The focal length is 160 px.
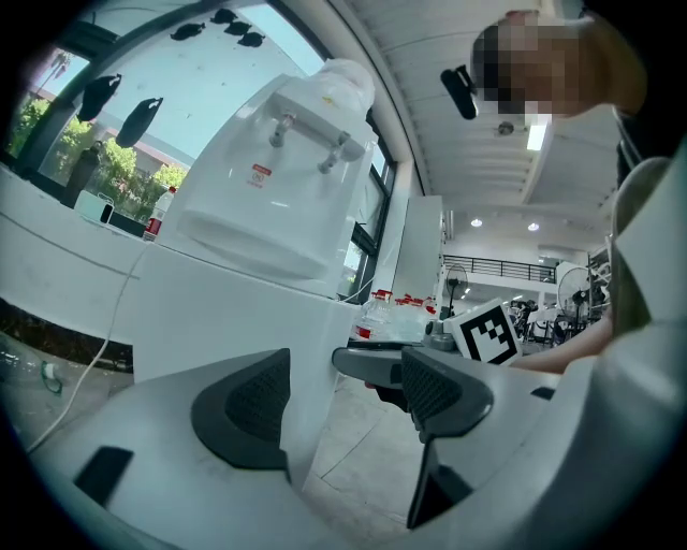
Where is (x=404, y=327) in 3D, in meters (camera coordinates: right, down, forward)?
(0.345, 0.326, 0.921)

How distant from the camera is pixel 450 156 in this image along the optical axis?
77.36 inches

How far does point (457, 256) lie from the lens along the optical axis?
7.056 meters

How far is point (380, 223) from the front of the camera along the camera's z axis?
1942mm

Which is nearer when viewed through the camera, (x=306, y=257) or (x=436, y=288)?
(x=306, y=257)

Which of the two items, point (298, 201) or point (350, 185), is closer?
point (298, 201)

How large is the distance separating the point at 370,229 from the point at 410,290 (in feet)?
2.657

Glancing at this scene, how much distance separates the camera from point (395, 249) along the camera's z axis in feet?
5.939

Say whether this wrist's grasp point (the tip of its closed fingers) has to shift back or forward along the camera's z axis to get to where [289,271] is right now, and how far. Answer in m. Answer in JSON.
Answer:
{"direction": "forward", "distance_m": 0.124}

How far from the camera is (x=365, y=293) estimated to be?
6.121 ft

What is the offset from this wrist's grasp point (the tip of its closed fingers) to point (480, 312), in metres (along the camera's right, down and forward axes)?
(0.118, -0.016, 0.016)

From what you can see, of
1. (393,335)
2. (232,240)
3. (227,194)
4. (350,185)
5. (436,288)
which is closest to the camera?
(232,240)

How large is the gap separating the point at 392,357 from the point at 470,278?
8.812 meters

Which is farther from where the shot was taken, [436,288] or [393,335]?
[436,288]

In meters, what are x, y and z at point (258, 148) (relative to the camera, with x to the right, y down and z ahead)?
(-0.161, -0.226, 0.230)

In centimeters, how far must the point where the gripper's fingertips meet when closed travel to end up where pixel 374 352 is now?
5.5

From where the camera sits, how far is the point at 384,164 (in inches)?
83.70

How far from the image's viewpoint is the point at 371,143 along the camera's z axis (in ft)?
1.111

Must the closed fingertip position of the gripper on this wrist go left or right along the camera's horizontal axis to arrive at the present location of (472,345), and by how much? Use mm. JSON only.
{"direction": "right", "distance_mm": 105}

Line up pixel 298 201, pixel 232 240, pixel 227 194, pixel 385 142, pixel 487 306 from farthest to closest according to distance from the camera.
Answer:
pixel 385 142 → pixel 298 201 → pixel 227 194 → pixel 232 240 → pixel 487 306

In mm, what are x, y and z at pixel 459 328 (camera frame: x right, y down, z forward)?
(103, 50, 126)

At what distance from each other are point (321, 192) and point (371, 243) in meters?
1.552

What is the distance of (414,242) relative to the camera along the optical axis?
5.657 feet

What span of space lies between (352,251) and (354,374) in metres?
1.583

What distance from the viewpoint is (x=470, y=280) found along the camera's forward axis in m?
6.658

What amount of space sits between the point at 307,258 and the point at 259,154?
21.7 centimetres

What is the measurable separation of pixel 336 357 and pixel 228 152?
341 millimetres
